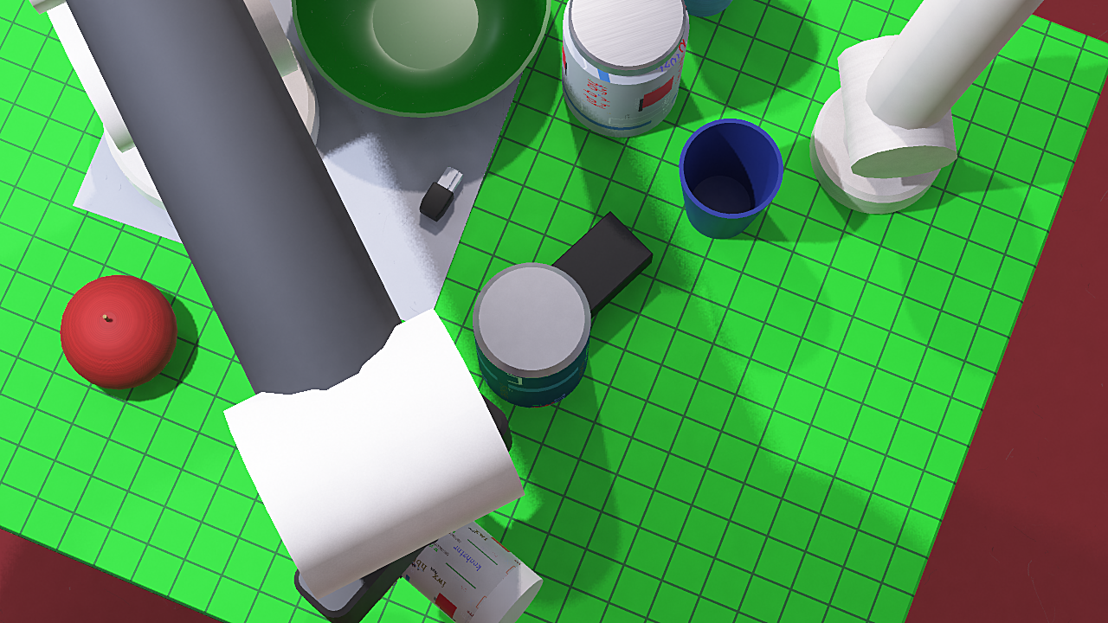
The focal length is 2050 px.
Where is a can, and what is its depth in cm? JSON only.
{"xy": [531, 334], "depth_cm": 127.2}
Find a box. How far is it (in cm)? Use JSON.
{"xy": [605, 261], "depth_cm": 137.0}
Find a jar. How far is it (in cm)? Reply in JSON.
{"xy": [622, 62], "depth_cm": 128.8}
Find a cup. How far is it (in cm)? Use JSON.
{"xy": [728, 176], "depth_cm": 140.5}
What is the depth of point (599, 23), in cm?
129.4
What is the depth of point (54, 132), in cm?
141.6
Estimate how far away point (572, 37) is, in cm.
129.9
